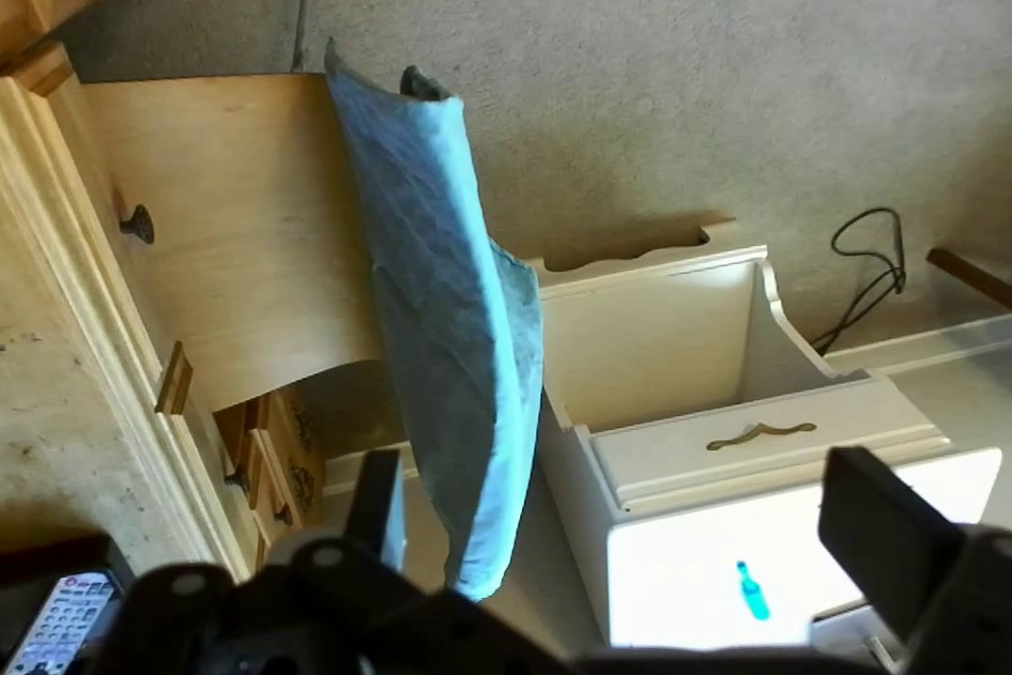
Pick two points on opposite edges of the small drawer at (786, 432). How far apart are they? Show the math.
Physical size ≈ 40.9 cm
Edge pixels: (603, 472), (913, 405)
Size in the image = √((913 - 603)² + (472 - 405)²) = 317 px
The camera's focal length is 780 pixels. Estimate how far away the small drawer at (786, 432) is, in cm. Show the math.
Depth = focal length · physical size / size in the image = 780 · 40.9 / 317 = 100.6 cm
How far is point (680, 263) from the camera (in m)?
1.34
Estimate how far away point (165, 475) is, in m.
0.64
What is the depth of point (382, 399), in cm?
155.5
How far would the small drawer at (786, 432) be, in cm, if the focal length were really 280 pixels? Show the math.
Depth = focal length · physical size / size in the image = 280 · 40.9 / 317 = 36.1 cm
